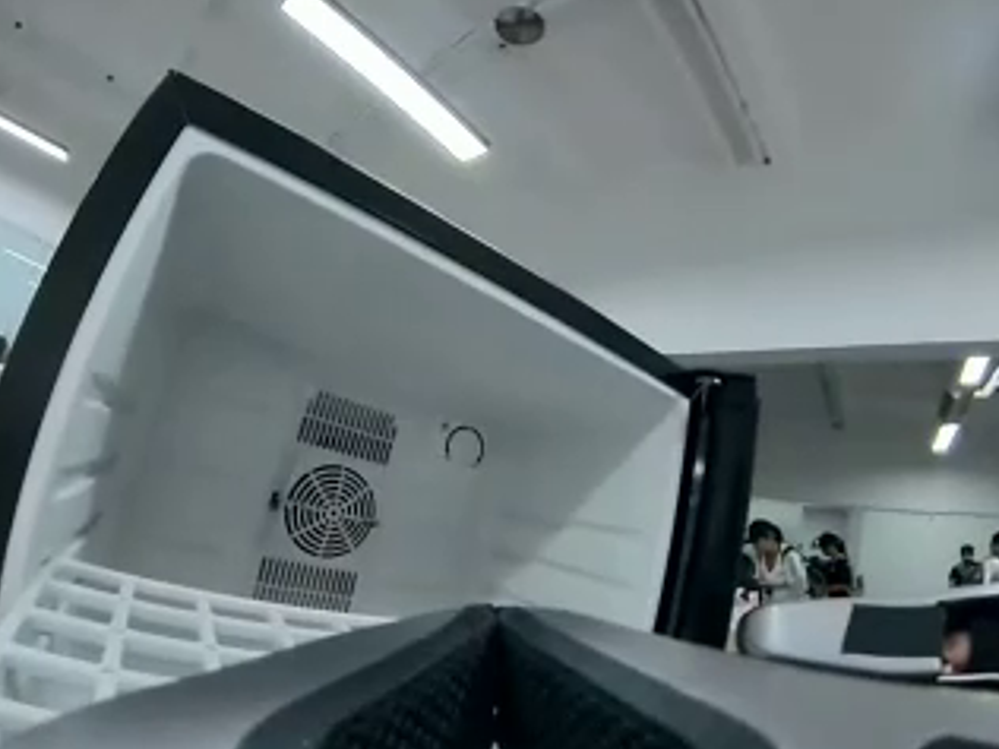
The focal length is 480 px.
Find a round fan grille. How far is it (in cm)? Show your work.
Pixel: (327, 510)
Edge pixels: (286, 511), (374, 511)
Size in the image = 374 - 286 = 88 px
Actual size ≈ 7.9 cm
Distance = focal length × actual size / size in the image = 480 × 7.9 / 88 = 43.1 cm
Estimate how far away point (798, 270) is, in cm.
227.3
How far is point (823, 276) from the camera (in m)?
2.167
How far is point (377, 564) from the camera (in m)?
0.423
